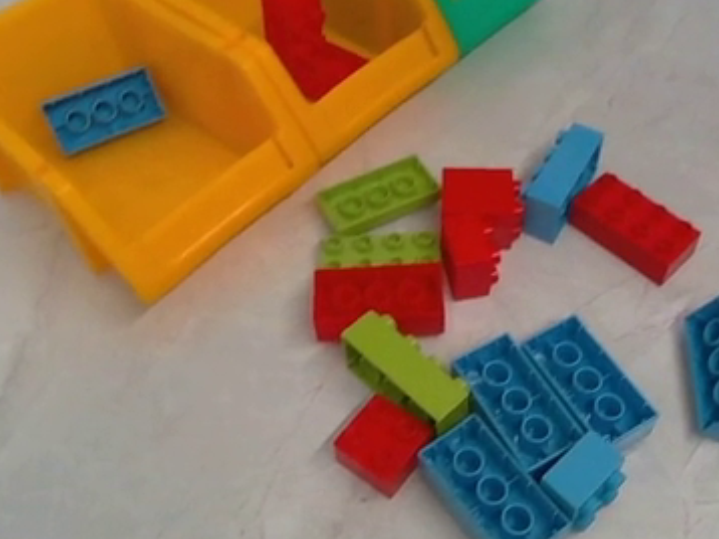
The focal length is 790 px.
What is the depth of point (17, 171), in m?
0.445
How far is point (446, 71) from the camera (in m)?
0.488
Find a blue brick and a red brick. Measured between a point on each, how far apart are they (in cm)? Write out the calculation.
Blue brick: at (105, 113), depth ≈ 46.5 cm
Red brick: at (304, 25), depth ≈ 46.3 cm
Offset in the image plane ≈ 12.9 cm
Depth offset = 46.5 - 46.3 = 0.2 cm
Distance = √(offset in the image plane² + depth offset²) = √(12.9² + 0.2²) = 12.9 cm
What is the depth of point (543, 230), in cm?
42.8
